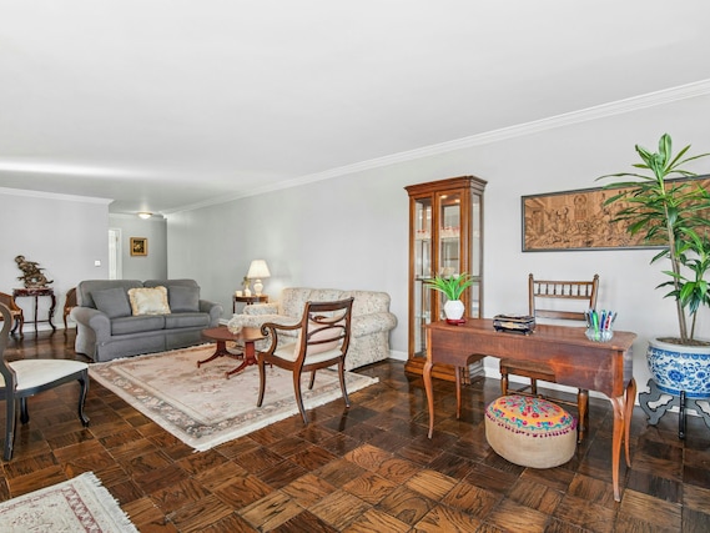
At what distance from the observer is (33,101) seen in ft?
10.7

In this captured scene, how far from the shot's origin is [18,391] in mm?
2481

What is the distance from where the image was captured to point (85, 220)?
7702 millimetres

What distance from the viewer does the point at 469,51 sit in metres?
2.45

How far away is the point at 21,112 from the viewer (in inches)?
137

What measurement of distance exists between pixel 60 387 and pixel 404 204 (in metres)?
3.95

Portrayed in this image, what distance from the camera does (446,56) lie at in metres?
2.51

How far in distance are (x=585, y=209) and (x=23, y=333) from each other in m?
8.27

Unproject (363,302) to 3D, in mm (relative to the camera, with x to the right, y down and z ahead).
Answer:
(120, 451, 4906)

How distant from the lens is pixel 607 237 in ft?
10.5

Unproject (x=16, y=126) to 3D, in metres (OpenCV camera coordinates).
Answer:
(-3.15, -1.31, 3.84)

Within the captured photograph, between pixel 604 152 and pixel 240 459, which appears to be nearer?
pixel 240 459

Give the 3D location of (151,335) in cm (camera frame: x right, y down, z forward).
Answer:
(-258, 87, 514)

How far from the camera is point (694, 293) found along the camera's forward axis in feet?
8.11

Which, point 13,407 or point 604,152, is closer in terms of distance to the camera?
point 13,407

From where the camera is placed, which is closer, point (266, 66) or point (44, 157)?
point (266, 66)

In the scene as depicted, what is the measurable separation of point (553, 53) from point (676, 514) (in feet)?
8.57

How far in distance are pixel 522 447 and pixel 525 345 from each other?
0.57 metres

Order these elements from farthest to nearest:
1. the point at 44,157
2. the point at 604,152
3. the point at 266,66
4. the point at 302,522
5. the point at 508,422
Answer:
the point at 44,157
the point at 604,152
the point at 266,66
the point at 508,422
the point at 302,522

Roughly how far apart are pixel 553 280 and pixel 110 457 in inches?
142

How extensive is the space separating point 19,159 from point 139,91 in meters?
3.14

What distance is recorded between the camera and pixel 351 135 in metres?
4.08

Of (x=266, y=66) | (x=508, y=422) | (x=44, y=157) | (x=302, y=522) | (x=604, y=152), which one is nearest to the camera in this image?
(x=302, y=522)
